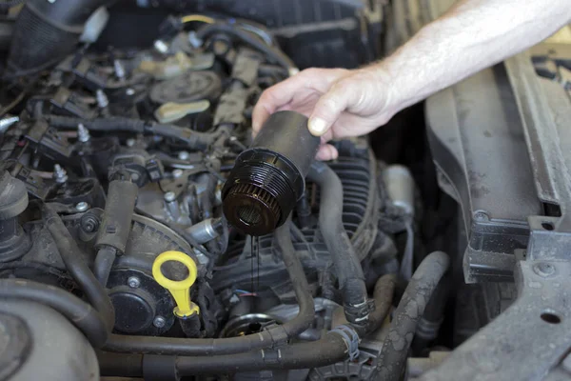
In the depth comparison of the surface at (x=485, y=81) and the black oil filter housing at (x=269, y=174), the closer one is the black oil filter housing at (x=269, y=174).
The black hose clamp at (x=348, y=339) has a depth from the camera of 92 cm.
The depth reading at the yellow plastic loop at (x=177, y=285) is 88 cm.
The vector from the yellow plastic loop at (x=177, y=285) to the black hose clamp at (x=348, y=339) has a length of 18 cm.
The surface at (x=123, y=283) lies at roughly 91 cm from the camera.
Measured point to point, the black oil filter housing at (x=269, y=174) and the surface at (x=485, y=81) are 42 cm apart.
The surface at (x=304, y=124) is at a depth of 100 cm.
